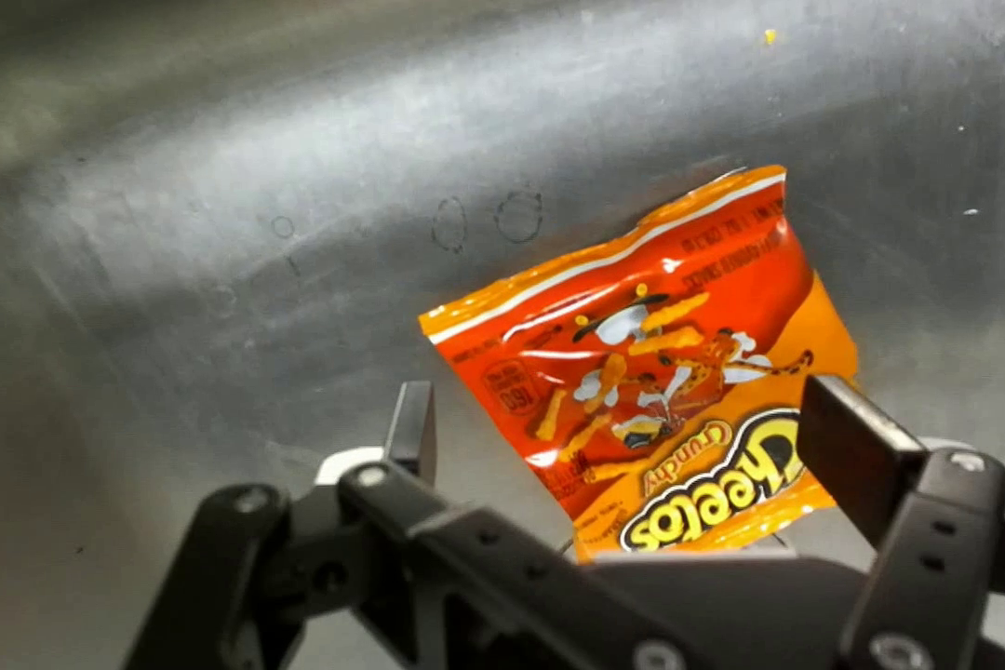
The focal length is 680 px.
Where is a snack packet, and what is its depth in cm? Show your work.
Position in the image: (634, 355)
Opposite edges: (523, 457), (836, 314)
Apparent size = √((836 - 523)² + (457 - 314)²) = 344 px
Actual size ≈ 10.6 cm
Depth = focal length × actual size / apparent size = 680 × 10.6 / 344 = 21.0 cm
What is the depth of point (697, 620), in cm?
8.3
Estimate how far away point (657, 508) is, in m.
0.228
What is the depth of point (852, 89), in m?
0.211
